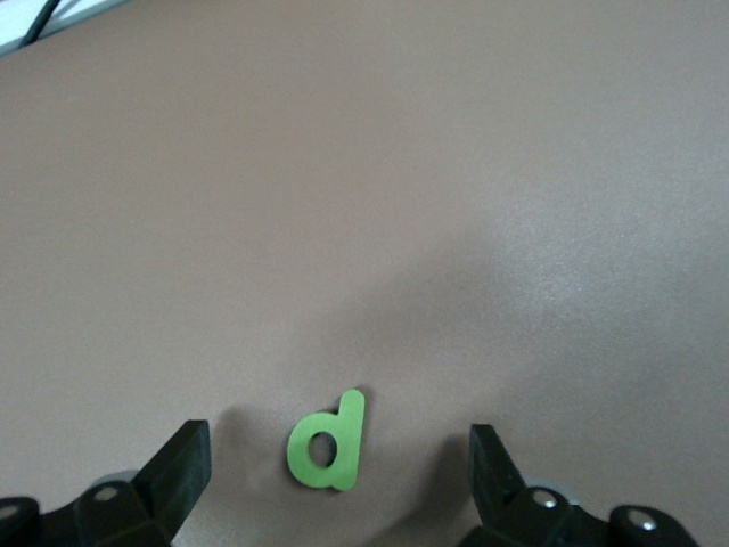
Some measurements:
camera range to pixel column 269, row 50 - 20.5 cm
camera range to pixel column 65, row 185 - 18.9 cm
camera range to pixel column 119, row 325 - 17.1 cm
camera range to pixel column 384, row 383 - 16.1 cm
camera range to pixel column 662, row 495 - 14.7 cm
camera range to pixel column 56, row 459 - 15.8 cm
